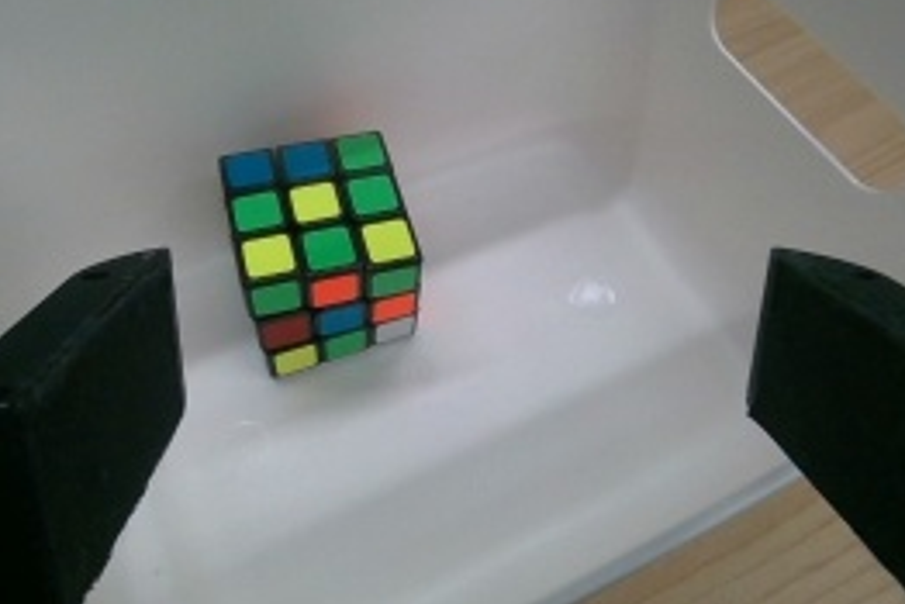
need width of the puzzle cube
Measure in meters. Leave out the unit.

0.055

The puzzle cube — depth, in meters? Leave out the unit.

0.232

